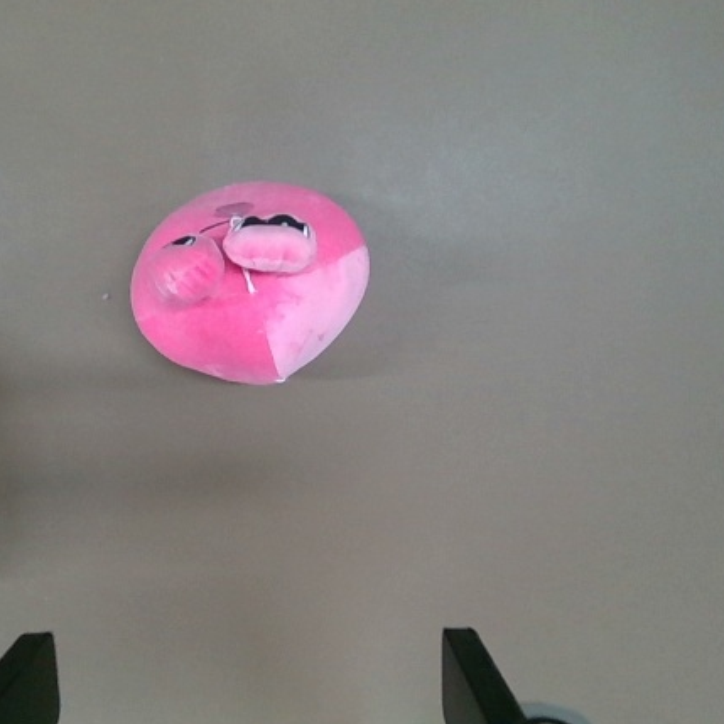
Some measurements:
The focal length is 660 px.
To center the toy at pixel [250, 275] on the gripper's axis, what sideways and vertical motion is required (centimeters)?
Left 1.5 cm and up 11.3 cm.
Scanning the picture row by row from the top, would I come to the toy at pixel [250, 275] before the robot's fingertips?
Yes.
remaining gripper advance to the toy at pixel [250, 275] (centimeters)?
28.3 cm.
